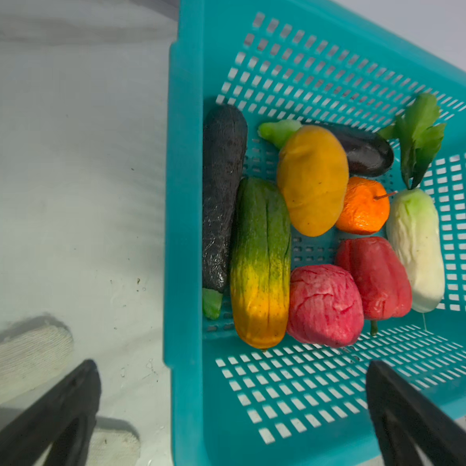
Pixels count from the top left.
Question: where's the food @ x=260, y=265 relative to the fingertips? xyz in centimeters, axes x right, y down, z forward
Answer: 1.8, -2.3, 10.5

